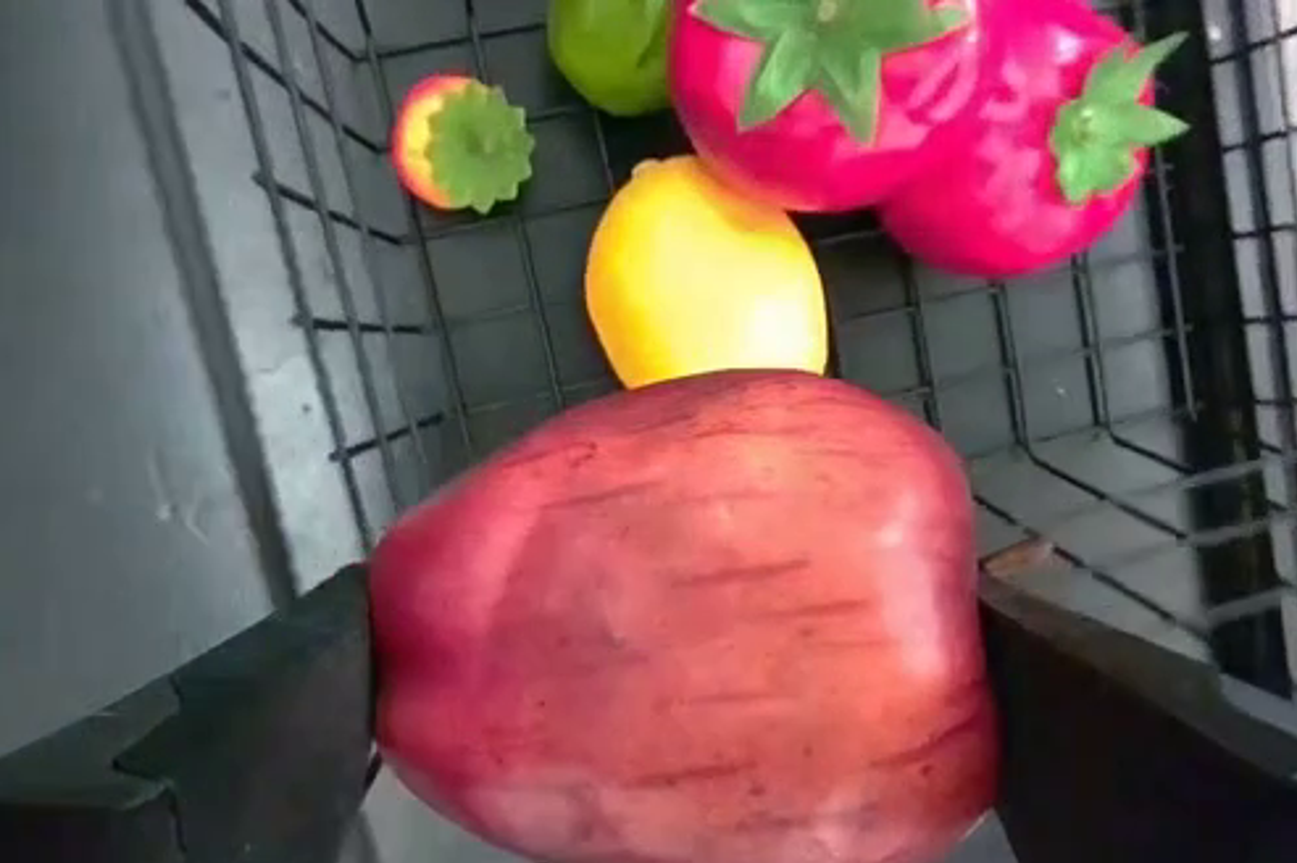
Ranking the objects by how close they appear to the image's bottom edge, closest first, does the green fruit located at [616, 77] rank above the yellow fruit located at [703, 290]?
no
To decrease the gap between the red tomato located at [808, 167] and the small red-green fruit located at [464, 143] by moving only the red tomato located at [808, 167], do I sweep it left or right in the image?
left
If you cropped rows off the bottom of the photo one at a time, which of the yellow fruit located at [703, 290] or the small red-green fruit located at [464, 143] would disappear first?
the yellow fruit
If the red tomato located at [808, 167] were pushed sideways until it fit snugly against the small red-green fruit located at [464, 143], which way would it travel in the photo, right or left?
left
